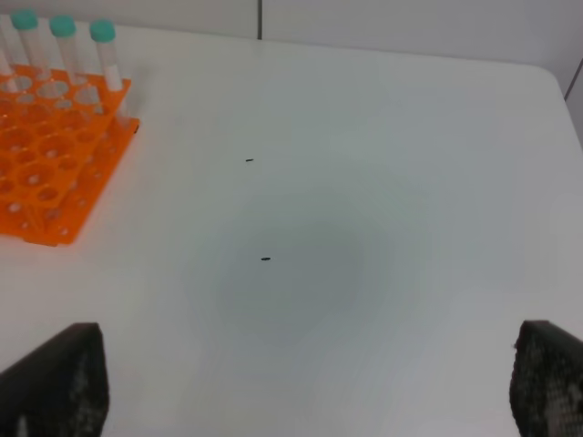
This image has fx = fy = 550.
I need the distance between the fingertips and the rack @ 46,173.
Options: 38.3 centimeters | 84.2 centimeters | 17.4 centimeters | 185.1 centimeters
38.3 centimeters
